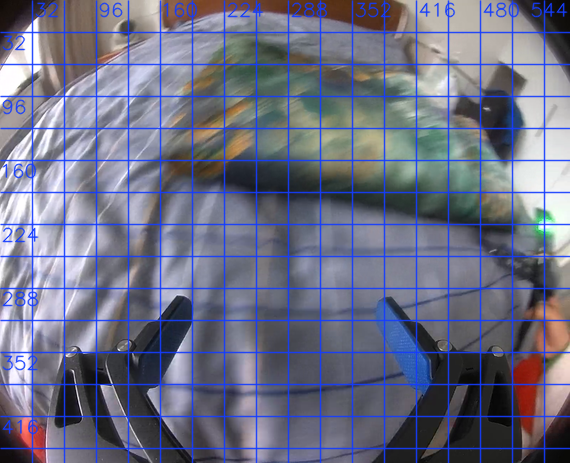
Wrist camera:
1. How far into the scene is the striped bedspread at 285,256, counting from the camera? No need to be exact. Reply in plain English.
Seen from the camera, the striped bedspread at 285,256 lies at a depth of 0.17m.
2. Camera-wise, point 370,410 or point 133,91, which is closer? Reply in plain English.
Of point 133,91 and point 370,410, the one nearer the lens is point 370,410.
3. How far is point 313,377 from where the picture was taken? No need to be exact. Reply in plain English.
From the viewpoint of this photo, point 313,377 is 0.13m away.
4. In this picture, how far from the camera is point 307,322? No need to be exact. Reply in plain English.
The camera is separated from point 307,322 by 0.15m.
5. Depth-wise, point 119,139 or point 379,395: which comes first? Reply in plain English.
In the depth comparison of point 119,139 and point 379,395, the closer one is point 379,395.
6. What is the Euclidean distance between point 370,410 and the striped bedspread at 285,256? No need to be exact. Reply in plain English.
The vector from point 370,410 to the striped bedspread at 285,256 has a length of 0.14m.
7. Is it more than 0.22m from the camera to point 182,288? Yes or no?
No.
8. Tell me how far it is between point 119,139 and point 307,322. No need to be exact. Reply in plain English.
Point 119,139 and point 307,322 are 0.31m apart.
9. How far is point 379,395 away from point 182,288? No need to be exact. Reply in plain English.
As the crow flies, point 379,395 to point 182,288 is 0.17m.
